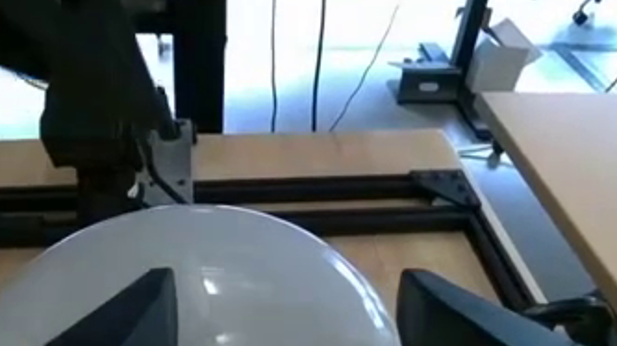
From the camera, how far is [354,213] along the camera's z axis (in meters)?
0.59

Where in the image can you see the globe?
[197,322]

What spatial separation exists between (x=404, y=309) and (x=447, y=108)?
2.13m

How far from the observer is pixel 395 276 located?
55.3 centimetres

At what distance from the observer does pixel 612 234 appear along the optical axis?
2.144 ft

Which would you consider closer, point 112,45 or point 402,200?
point 112,45

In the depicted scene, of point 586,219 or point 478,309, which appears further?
point 586,219

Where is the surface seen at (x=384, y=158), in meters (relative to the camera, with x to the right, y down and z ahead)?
(0.082, -0.016, 0.684)

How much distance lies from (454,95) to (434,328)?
2.18 meters

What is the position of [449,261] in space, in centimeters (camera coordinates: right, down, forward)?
(12.8, 8.3, 57.6)

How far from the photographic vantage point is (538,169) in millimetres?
728

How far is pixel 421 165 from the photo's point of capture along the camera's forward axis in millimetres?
679

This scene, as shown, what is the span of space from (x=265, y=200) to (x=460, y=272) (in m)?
0.19

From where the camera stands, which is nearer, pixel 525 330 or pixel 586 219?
pixel 525 330

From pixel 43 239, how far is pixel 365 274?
0.974 feet

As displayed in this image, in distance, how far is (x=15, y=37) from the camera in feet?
0.59

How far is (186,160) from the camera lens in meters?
0.61

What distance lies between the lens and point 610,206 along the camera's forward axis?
0.69 metres
